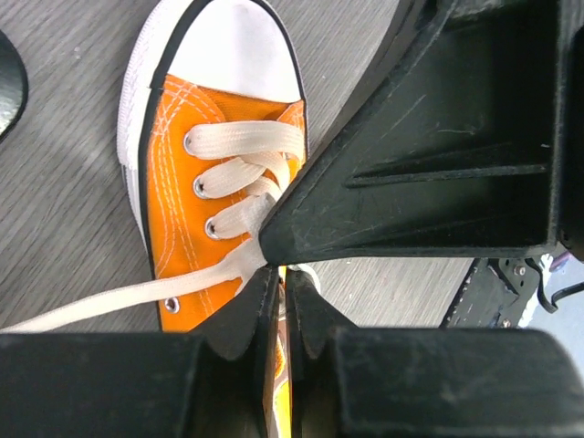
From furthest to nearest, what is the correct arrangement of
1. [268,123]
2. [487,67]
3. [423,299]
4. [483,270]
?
1. [483,270]
2. [423,299]
3. [268,123]
4. [487,67]

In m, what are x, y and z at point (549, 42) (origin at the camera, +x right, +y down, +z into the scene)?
(0.051, -0.035, 0.078)

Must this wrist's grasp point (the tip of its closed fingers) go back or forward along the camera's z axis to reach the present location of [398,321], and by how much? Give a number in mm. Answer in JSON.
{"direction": "forward", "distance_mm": 150}

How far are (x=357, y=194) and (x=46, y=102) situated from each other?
0.13 m

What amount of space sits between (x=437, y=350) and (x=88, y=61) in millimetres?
179

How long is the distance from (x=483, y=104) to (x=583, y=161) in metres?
0.03

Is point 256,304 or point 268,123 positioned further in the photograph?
point 268,123

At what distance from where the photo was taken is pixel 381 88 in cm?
9.3

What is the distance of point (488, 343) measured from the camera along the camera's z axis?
34 mm

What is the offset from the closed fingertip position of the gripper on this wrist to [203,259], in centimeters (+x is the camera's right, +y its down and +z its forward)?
(-3.0, -0.3, 0.6)

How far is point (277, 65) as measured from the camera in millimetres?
166

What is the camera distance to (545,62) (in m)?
0.08

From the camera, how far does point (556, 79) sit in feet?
0.26

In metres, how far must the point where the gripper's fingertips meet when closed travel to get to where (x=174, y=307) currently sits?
0.05

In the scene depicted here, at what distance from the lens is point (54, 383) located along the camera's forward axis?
0.03 metres

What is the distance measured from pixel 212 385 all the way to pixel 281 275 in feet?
0.30

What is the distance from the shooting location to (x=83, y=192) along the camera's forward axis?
0.17 meters

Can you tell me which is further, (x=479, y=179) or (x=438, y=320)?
(x=438, y=320)

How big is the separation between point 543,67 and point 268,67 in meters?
0.11

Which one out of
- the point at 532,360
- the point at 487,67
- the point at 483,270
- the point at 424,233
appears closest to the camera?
the point at 532,360

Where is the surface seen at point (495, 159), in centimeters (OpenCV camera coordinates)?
(5.0, -1.5, 9.7)

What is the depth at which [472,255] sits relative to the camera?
10.8 cm

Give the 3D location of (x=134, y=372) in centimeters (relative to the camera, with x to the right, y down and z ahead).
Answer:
(-1.3, 1.3, 3.2)

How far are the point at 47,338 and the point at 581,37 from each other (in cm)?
9.8

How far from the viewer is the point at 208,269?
151 millimetres

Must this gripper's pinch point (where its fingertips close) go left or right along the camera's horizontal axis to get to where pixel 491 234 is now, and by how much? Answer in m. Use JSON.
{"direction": "right", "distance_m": 0.060}

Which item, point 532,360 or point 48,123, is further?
point 48,123
